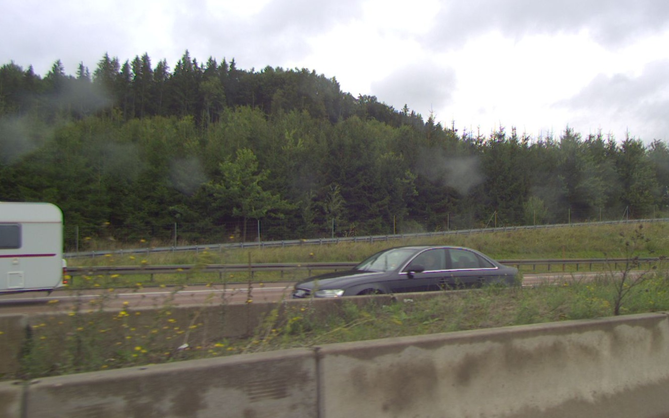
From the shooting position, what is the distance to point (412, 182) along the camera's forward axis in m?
44.9

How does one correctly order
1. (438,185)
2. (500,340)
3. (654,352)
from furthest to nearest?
(438,185), (654,352), (500,340)

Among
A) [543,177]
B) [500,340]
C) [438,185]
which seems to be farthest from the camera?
[543,177]

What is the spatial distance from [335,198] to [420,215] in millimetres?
9503

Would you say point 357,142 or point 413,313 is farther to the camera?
point 357,142

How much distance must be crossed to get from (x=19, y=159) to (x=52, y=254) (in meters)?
25.1

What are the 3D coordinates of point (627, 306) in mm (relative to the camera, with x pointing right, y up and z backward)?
(2793, -894, -4592)

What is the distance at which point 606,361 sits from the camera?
387 centimetres

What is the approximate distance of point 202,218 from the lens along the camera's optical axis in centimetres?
3453

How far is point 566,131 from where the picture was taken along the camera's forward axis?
55811 mm

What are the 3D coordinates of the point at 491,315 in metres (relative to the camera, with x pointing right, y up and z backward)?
(1.43, -0.93, -4.44)

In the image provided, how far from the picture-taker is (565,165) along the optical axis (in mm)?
56493

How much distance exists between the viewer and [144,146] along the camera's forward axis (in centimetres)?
3848

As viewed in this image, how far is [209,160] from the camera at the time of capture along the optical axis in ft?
121

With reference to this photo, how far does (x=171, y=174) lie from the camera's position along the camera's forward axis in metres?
37.0

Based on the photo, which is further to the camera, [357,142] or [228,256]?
[357,142]

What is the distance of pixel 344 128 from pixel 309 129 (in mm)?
7994

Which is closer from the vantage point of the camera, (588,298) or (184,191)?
(588,298)

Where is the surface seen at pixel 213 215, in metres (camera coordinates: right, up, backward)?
(-8.48, -0.43, -35.72)

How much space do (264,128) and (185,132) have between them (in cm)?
952

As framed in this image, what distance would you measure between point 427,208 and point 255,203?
1618 cm

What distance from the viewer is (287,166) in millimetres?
39467

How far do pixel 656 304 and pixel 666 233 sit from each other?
171 ft
